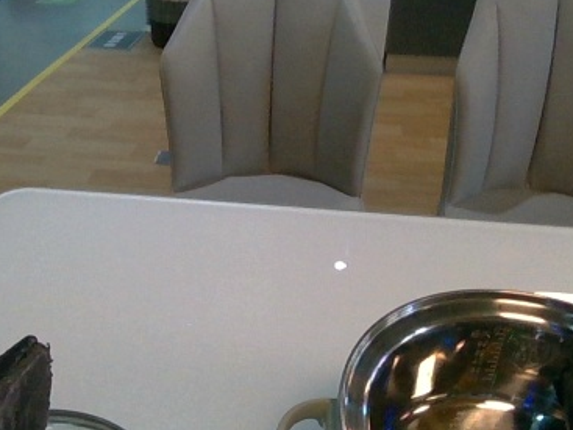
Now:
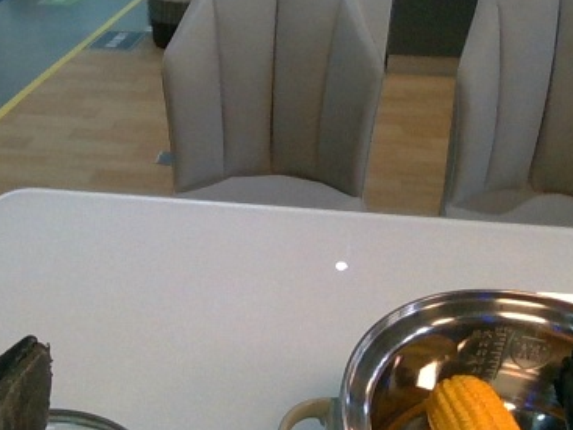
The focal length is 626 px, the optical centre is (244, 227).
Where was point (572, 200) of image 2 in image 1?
[570, 200]
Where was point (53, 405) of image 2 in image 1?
[53, 406]
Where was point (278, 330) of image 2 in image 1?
[277, 330]
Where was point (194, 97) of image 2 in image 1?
[192, 97]
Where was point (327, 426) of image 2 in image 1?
[325, 426]
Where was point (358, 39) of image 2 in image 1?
[356, 39]
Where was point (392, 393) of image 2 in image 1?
[390, 394]
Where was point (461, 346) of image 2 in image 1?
[459, 347]
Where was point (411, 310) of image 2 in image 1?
[410, 310]
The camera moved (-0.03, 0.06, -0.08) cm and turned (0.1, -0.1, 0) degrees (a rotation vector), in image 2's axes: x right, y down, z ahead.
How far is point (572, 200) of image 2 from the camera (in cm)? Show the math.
Same point in image 1: (570, 200)
Lens distortion: small
With the camera's turn undone = (570, 200) rotated by (-0.1, 0.1, 0) degrees = (571, 201)
Parallax in x = 571 - 572 = -1 px, too small to triangulate
Estimated depth ≈ 141.4 cm
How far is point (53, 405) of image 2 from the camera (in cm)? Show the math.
Same point in image 1: (53, 406)
Lens distortion: small
With the camera's turn undone = (53, 406) rotated by (-0.1, 0.1, 0) degrees = (54, 407)
Parallax in y = 407 - 405 = 2 px, too small to triangulate
Estimated depth ≈ 54.2 cm
